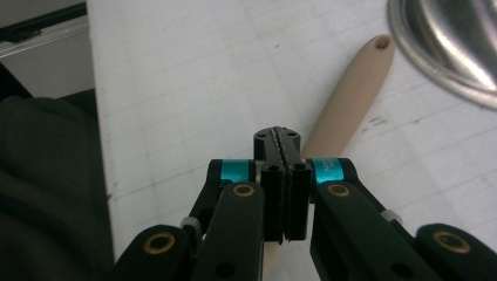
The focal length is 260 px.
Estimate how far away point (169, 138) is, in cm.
15.9
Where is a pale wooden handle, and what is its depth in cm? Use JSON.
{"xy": [351, 100], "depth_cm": 14.0}
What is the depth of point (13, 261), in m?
0.162
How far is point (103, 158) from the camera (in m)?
0.159
